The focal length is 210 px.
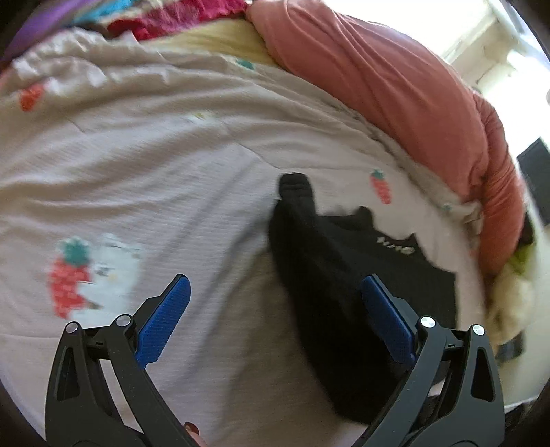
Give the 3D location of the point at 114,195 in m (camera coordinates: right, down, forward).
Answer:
(-0.144, -0.022, 0.150)

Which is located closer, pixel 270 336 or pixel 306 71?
pixel 270 336

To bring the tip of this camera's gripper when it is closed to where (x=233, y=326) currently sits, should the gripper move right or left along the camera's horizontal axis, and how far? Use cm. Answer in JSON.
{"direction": "left", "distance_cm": 3.2}

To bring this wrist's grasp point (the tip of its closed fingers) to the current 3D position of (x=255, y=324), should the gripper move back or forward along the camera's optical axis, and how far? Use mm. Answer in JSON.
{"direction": "forward", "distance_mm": 26}

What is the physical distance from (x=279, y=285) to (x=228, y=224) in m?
0.071

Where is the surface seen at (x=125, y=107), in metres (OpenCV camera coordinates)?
(-0.178, -0.135, 0.180)

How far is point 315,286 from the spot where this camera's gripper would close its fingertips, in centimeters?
3.9

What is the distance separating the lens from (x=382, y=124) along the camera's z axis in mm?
374

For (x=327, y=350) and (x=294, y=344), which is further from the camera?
(x=294, y=344)

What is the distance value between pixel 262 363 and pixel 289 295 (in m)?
0.065

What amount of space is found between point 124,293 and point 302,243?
0.481 ft

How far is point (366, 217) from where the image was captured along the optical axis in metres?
0.252

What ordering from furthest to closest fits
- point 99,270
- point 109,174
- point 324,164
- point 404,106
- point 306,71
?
point 306,71, point 404,106, point 324,164, point 109,174, point 99,270

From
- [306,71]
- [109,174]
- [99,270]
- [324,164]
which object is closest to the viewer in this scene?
[99,270]

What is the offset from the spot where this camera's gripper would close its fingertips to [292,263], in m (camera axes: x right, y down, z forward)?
(0.015, 0.001, 0.040)

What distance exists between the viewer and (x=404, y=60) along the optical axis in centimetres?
27.2

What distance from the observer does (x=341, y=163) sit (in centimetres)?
30.6

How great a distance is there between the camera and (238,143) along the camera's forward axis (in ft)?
0.758

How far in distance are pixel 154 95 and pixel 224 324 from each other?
0.872 feet

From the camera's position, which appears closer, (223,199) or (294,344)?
(294,344)

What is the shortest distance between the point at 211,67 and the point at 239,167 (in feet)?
0.628

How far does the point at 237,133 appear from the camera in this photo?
23.3 cm

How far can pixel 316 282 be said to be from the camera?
15.0 cm

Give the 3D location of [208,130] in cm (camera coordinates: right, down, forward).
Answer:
(-7.3, -10.0, 21.3)

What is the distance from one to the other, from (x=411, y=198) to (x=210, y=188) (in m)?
0.388

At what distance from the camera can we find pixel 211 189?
194mm

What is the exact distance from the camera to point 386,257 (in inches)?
9.40
